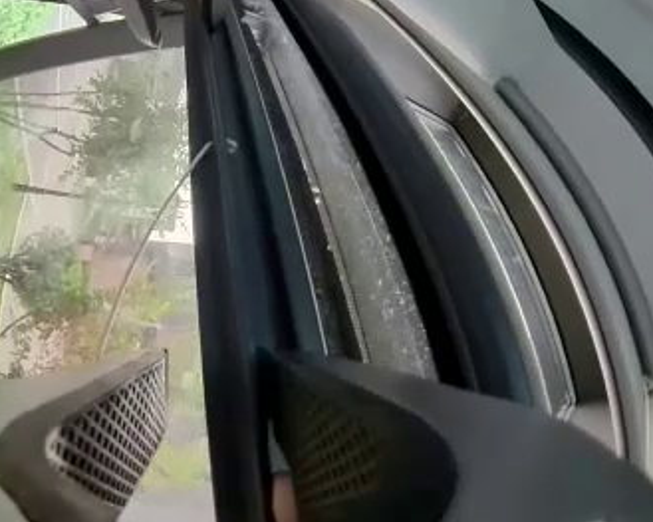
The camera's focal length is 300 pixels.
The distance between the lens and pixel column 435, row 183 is 18.5 centimeters.
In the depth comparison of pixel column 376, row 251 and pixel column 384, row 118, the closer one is pixel column 376, row 251.
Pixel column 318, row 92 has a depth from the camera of 18.8 centimeters.
